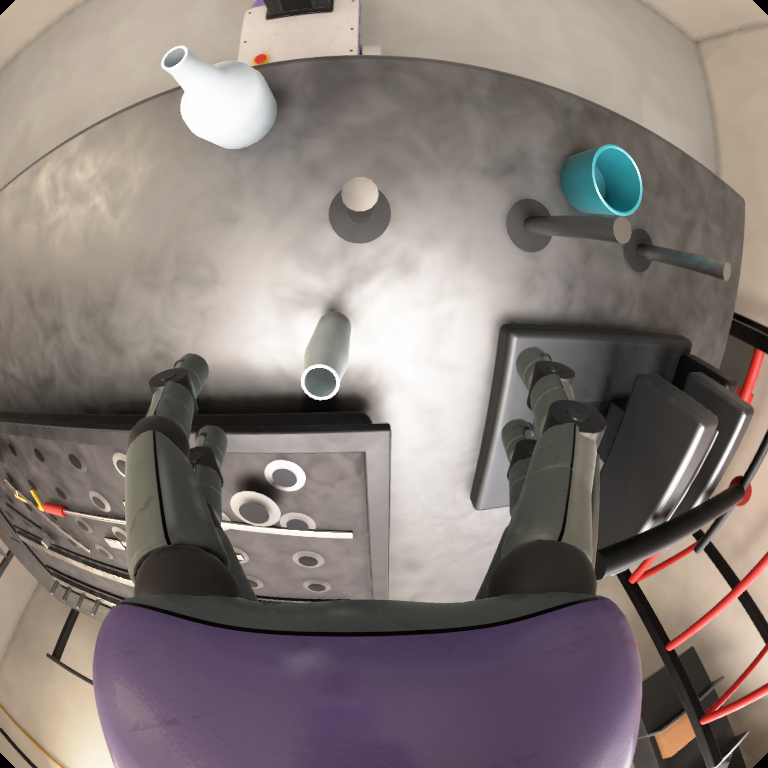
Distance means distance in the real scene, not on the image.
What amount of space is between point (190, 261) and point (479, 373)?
0.350m

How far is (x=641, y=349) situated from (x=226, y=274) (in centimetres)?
51.1

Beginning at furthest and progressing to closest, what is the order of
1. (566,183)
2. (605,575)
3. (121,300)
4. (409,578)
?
(409,578)
(121,300)
(566,183)
(605,575)

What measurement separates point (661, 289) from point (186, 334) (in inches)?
24.99

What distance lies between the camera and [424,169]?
264 millimetres

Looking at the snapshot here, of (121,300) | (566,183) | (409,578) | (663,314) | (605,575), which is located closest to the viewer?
(605,575)

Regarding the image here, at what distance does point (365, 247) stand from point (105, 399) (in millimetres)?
417

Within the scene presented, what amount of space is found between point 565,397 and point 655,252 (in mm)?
368

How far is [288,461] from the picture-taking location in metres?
0.320

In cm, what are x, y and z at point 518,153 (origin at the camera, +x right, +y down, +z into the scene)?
(14.2, -24.3, 25.6)

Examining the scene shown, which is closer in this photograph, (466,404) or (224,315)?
(224,315)

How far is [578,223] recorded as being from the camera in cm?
19.9

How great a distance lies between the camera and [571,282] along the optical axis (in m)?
0.322

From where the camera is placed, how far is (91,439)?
282mm

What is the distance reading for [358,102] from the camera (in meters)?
0.227

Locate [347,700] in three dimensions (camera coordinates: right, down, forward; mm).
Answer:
(-3, 28, 18)

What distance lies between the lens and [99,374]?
0.324 meters

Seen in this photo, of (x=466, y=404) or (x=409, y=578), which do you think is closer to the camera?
(x=466, y=404)

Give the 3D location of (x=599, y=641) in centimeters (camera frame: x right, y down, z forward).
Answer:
(2.5, 3.0, 2.3)

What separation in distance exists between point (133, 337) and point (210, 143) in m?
0.244

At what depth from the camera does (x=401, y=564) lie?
0.527 meters

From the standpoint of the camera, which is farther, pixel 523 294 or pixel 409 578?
pixel 409 578

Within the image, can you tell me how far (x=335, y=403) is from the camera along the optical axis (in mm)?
369
